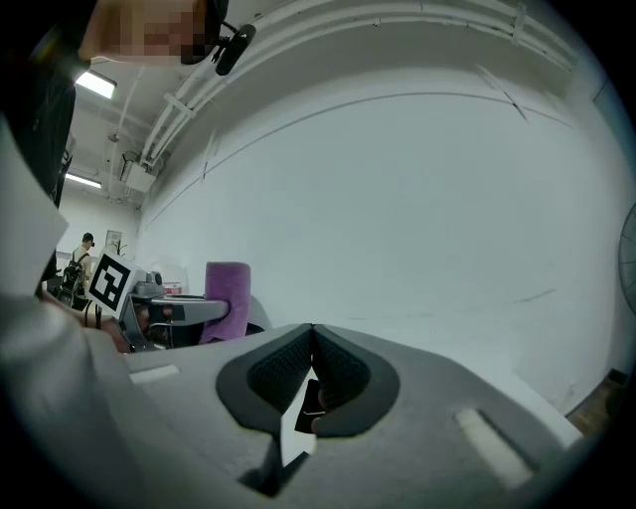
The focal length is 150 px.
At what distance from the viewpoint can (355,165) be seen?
23.63 inches

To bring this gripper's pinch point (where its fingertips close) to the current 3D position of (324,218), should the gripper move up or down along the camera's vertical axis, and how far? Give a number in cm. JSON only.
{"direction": "up", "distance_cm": 19.4}

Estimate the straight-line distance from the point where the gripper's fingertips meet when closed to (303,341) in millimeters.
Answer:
18

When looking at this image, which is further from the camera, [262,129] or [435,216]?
[262,129]

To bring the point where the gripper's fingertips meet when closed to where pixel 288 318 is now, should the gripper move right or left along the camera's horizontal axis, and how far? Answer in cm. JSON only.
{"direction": "left", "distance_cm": 11.9}

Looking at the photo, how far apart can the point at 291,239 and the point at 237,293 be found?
0.492m

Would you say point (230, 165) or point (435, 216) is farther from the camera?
point (230, 165)

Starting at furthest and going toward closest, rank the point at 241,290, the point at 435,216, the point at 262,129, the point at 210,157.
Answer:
1. the point at 210,157
2. the point at 262,129
3. the point at 435,216
4. the point at 241,290

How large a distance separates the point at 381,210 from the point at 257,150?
0.876m

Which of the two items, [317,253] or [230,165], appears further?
[230,165]

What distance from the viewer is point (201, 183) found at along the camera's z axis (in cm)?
109.9

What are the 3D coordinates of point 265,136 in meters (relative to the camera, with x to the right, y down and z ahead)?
(-0.346, -0.781, 0.846)

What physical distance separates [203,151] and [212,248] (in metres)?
1.179

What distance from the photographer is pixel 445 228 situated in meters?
0.446

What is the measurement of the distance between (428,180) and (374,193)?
0.232m

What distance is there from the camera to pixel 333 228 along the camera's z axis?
1.998 ft

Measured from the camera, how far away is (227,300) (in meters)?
0.191

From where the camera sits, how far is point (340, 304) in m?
0.562

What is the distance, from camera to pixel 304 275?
634 millimetres

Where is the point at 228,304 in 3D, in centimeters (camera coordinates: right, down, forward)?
(-12.6, 7.6, 18.9)

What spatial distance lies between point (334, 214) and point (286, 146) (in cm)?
53.7

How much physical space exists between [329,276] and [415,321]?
1.203ft

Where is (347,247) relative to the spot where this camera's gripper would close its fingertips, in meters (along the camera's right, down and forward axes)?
(0.127, -0.070, 0.473)

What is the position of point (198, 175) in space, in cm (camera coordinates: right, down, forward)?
(-113.6, -72.9, 112.7)

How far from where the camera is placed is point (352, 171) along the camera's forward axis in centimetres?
60.3

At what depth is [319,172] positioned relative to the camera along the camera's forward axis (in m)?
0.661

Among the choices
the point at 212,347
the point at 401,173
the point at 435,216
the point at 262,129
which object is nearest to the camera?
the point at 212,347
